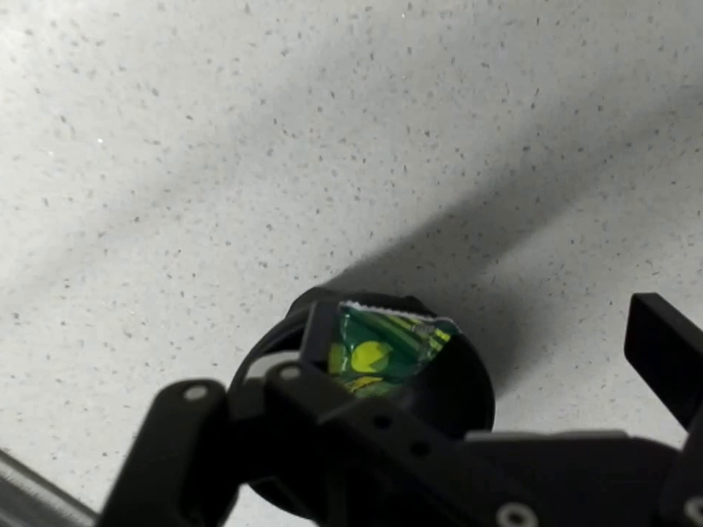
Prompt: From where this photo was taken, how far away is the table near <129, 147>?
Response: Approx. 0.246 m.

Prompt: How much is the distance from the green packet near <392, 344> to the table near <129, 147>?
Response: Approx. 0.149 m.

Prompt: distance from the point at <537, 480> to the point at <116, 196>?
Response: Approx. 0.230 m.

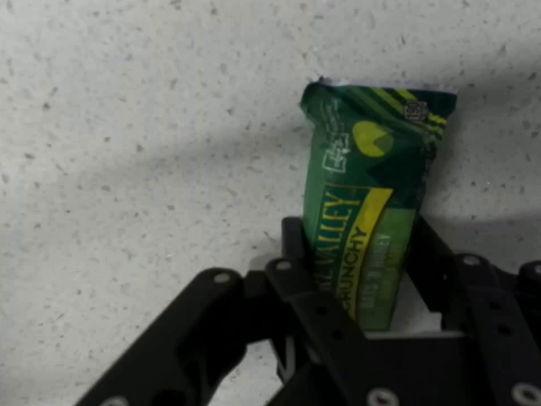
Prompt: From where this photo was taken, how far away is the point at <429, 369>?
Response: Approx. 0.084 m.

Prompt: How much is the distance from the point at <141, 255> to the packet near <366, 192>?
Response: Approx. 0.095 m.

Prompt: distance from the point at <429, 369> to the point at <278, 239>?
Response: Approx. 0.093 m.

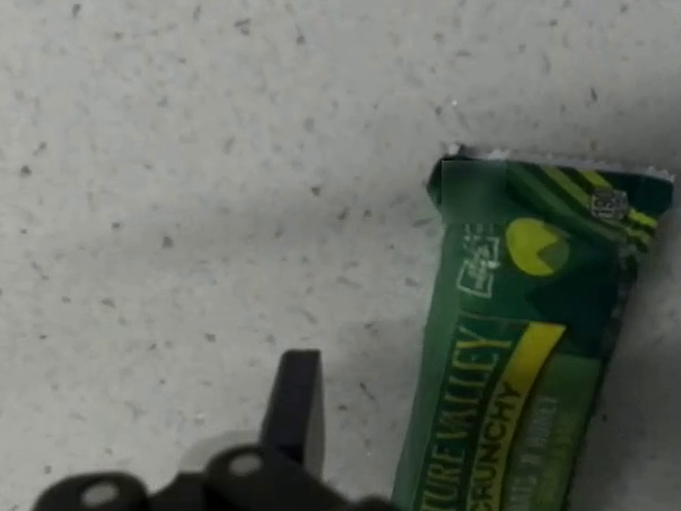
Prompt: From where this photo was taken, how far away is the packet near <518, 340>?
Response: Approx. 0.177 m.

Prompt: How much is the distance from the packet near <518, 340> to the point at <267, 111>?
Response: Approx. 0.074 m.

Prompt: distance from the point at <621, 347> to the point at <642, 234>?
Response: Approx. 0.036 m.

